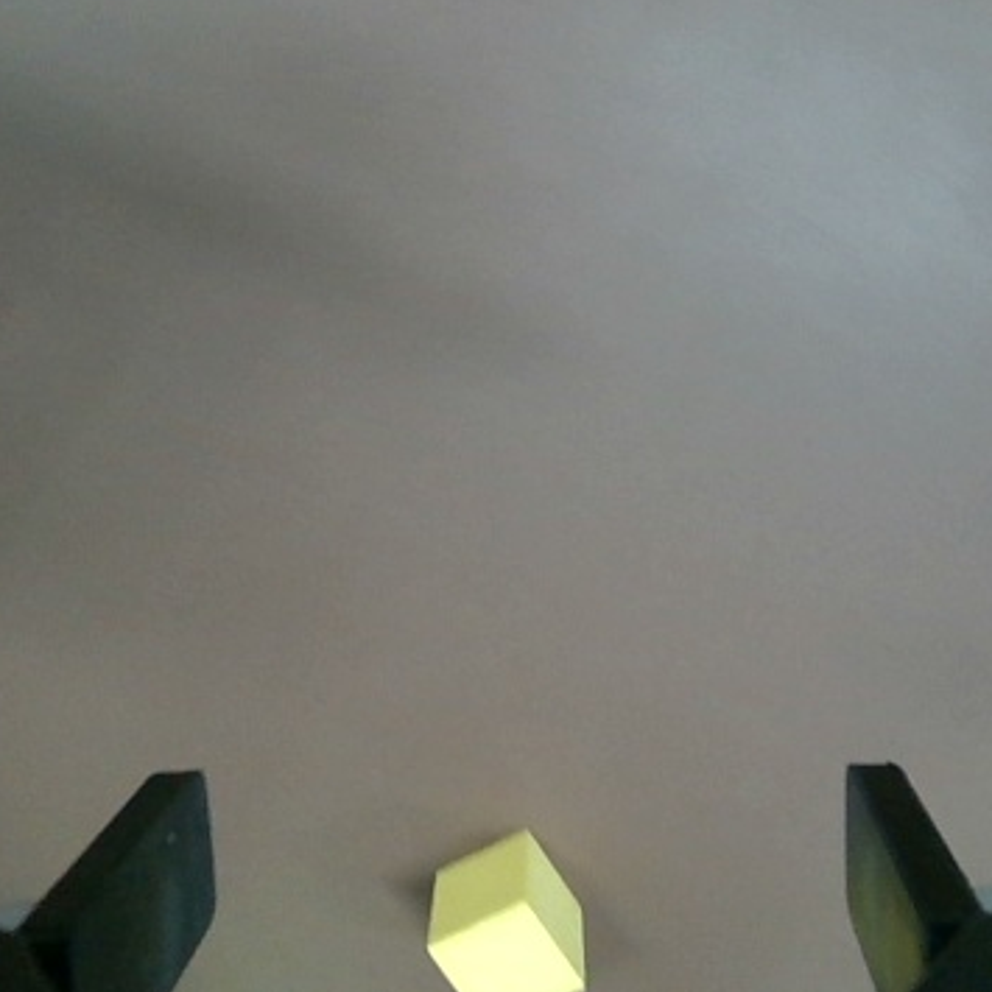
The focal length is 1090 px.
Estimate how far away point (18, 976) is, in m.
0.101
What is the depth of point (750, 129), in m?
0.507
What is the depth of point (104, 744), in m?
0.574
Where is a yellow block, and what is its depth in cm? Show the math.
Location: (504, 929)
Edges: (442, 966), (575, 900)
Size in the image = √((575 - 442)² + (966 - 900)²) = 148 px
True size ≈ 8.1 cm
Depth = focal length × true size / size in the image = 1090 × 8.1 / 148 = 59.7 cm
